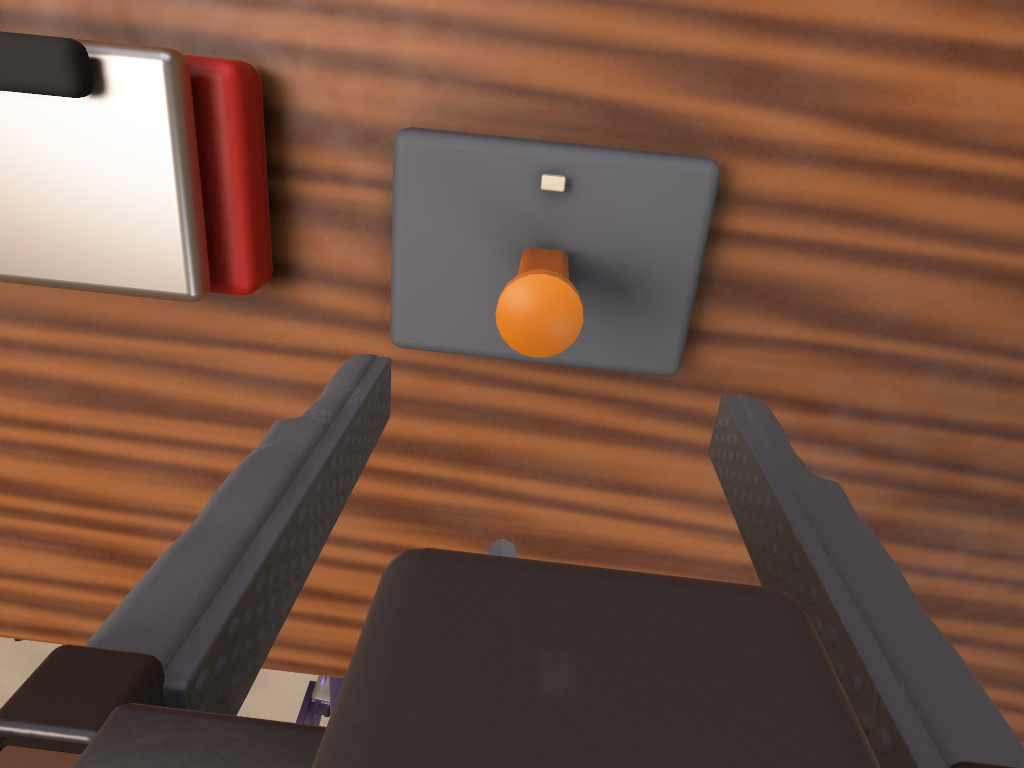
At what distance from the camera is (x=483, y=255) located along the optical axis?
29.8 cm

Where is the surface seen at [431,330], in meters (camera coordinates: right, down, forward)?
(-0.038, -0.025, 0.315)

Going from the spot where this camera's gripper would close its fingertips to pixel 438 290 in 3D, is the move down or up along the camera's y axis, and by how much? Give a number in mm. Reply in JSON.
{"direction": "up", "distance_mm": 48}

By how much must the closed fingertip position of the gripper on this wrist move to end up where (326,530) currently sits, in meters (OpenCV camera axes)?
(-0.044, 0.022, -0.044)

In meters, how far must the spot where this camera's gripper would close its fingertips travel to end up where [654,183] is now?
0.152

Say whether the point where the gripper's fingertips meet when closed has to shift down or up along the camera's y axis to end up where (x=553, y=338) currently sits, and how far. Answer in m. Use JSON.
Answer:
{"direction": "up", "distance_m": 0.021}

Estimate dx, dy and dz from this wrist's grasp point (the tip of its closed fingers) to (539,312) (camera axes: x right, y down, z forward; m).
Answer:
(-0.001, -0.029, 0.056)

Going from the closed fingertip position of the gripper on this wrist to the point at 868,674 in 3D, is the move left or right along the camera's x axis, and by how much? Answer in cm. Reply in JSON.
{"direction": "right", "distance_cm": 3.6}

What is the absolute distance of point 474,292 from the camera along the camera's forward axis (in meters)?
0.306

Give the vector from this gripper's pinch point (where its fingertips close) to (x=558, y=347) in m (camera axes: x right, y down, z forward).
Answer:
(0.006, -0.018, 0.063)

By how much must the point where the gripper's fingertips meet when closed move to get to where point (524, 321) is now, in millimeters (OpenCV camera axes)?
(-6, -26, 57)

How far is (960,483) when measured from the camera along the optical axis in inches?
13.90

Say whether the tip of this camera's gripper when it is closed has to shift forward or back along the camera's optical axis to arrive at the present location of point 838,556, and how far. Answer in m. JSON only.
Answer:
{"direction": "back", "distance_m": 0.062}

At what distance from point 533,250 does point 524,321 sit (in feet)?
0.222

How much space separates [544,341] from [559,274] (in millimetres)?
23

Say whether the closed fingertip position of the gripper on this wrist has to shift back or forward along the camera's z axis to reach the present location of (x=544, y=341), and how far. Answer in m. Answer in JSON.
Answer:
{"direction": "forward", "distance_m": 0.060}

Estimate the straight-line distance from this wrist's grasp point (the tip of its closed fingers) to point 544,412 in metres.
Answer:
0.185

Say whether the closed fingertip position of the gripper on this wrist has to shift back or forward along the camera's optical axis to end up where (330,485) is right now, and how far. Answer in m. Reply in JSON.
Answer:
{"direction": "back", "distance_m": 0.047}

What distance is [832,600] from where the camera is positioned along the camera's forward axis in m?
0.098

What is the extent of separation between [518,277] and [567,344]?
0.094 ft
